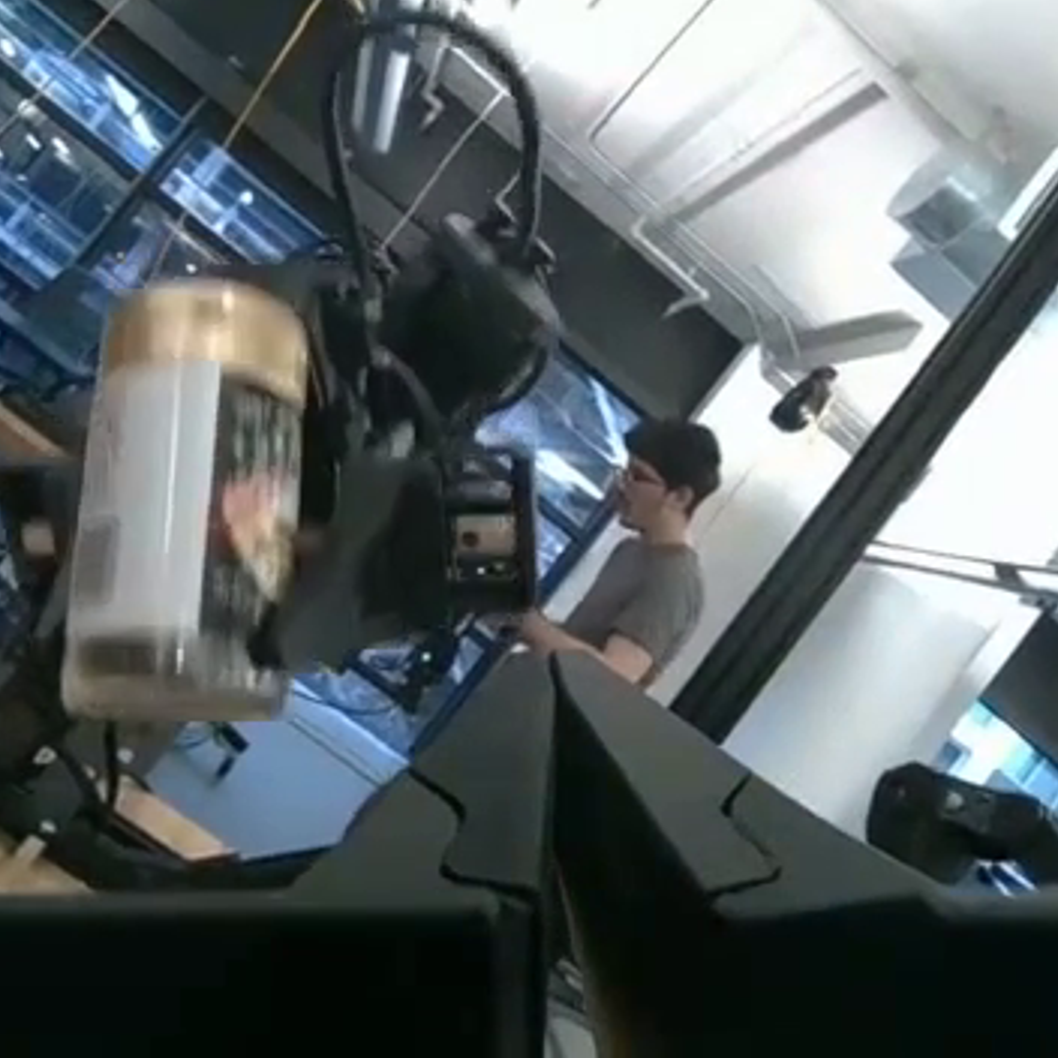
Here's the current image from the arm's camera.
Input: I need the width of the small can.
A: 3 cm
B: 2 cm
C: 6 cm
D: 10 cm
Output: C: 6 cm
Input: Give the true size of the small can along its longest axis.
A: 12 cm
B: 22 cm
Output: A: 12 cm
